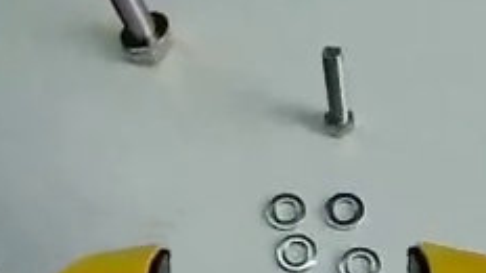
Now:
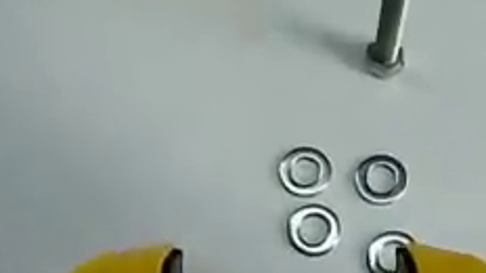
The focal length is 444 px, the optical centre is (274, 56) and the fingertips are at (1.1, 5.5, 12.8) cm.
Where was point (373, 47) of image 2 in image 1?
[329, 114]
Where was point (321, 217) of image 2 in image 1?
[300, 243]
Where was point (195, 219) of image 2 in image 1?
[201, 255]
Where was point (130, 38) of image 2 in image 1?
[142, 127]
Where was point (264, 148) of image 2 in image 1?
[252, 198]
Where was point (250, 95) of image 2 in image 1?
[238, 161]
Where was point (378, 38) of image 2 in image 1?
[330, 107]
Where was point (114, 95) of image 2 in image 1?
[132, 171]
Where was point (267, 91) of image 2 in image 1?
[251, 156]
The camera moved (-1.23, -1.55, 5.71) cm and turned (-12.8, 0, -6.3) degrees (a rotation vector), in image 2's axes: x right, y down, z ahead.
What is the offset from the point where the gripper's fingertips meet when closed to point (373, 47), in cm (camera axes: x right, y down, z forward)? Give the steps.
Same point in image 1: (329, 114)
Lens distortion: small
With the camera's turn undone = (329, 114) rotated by (12.8, 0, 6.3) degrees = (327, 20)
Parallax in x = 327 - 373 = -46 px
Pixels from centre = 327 - 274 = 53 px
Depth = (focal length * move right - pixels from centre * move ahead) / parallax = (444 * (-1.23) - 53 * 5.71) / (-46) = (-546.12 - 302.63) / (-46) = -848.75 / (-46) = 18.5 cm
Right of the camera = (x - centre x) * depth / focal length = (373 - 274) * 18.5 / 444 = 4.1 cm
Down from the camera = (y - centre y) * depth / focal length = (47 - 56) * 18.5 / 444 = -0.4 cm
From the fingertips = (right, down, depth) - fingertips = (4.1, -0.4, 18.5) - (1.1, 5.5, 12.8) = (3.0, -5.9, 5.7) cm
Would the fingertips close on that exact spot? no
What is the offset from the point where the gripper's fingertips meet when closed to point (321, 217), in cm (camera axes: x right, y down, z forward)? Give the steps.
Same point in image 1: (300, 243)
Lens distortion: too large to triangulate
Depth: about 15.5 cm
Right of the camera: about 1.7 cm
Down from the camera: about 5.9 cm
From the fingertips = (right, down, depth) - fingertips = (1.7, 5.9, 15.5) - (1.1, 5.5, 12.8) = (0.6, 0.4, 2.7) cm
Would the fingertips close on that exact spot? no
